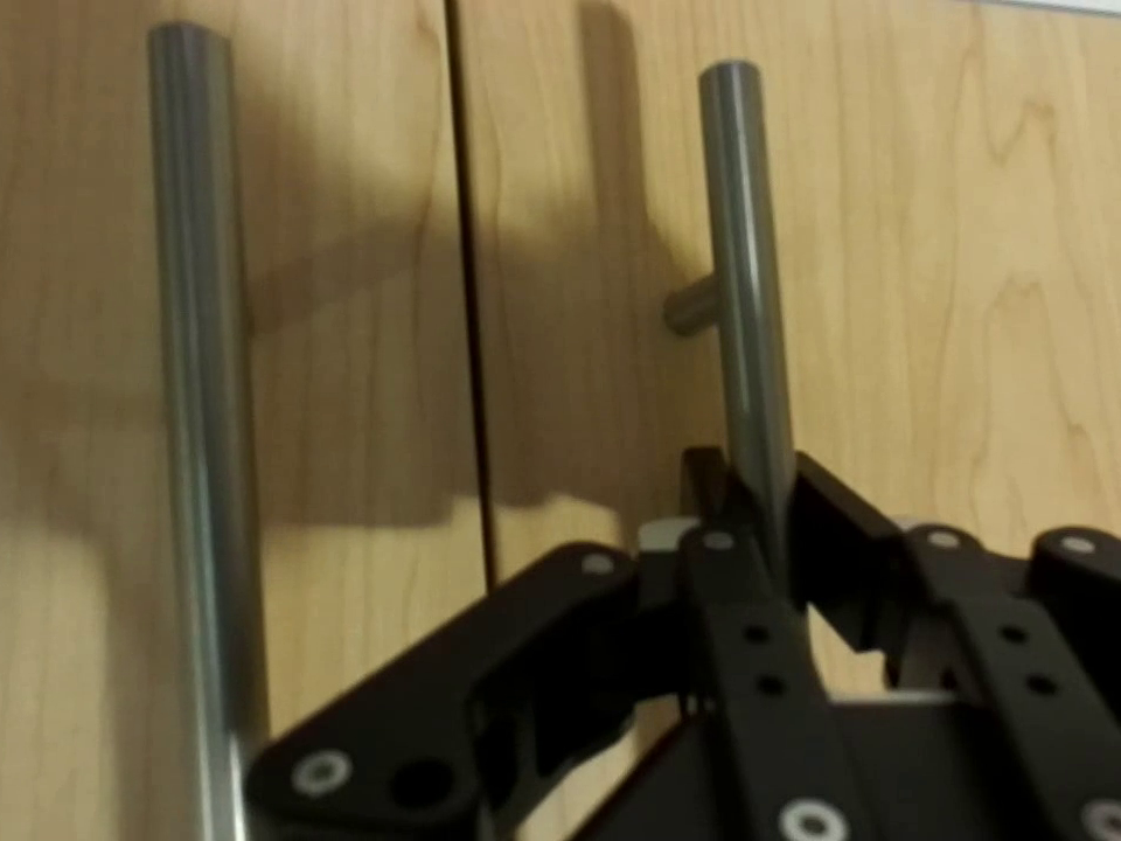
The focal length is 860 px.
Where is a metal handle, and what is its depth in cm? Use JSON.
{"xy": [208, 389], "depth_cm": 12.6}
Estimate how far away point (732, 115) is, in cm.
15.6
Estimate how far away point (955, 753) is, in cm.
8.7
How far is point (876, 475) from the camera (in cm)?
19.6
